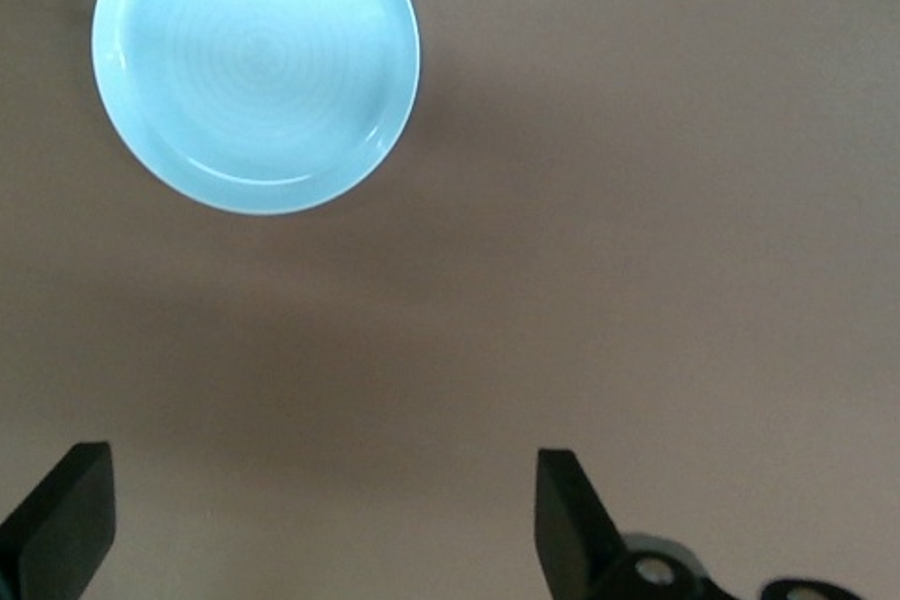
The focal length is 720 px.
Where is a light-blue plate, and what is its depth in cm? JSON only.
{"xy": [256, 38], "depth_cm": 42.2}
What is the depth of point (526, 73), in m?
0.436
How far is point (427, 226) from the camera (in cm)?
46.6
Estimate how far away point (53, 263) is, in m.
0.468
